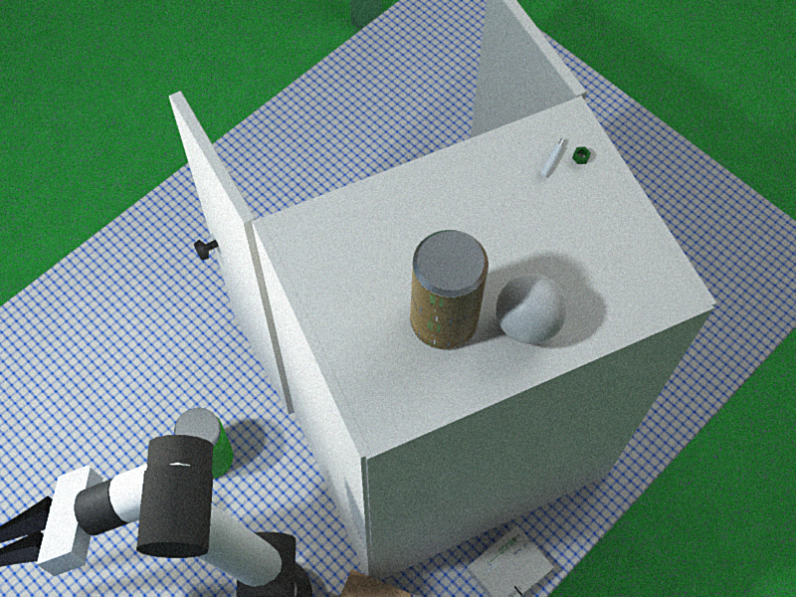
Operator: Which is the far one, pixel <75, 202> or the ball at pixel <531, 308>?
A. the ball at pixel <531, 308>
B. pixel <75, 202>
Robot: B
Operator: From the ball at pixel <531, 308>, how far is the plug at pixel <552, 158>?
A. 21 cm
B. 33 cm
Robot: A
Operator: Guess how far the plug at pixel <552, 158> is from the lens.
A. 51 cm
B. 111 cm
Robot: B
